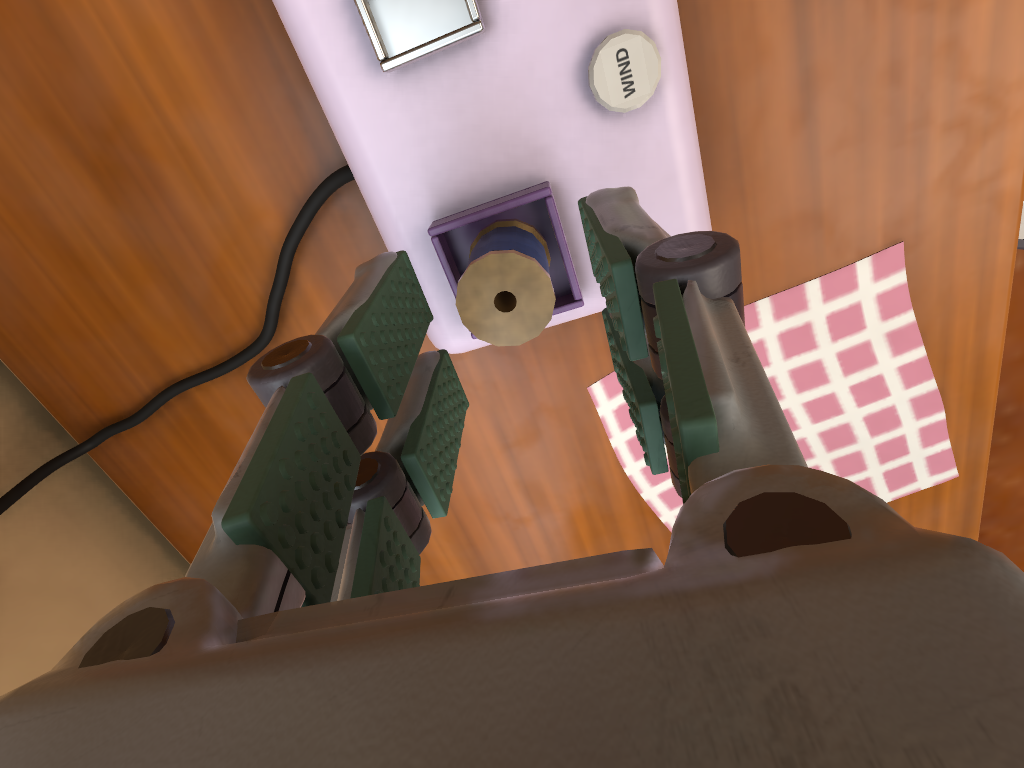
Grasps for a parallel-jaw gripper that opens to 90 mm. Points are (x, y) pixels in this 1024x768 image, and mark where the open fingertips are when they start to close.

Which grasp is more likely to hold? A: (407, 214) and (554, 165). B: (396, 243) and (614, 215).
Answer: B

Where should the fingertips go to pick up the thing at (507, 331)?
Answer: [[435, 261], [579, 278]]

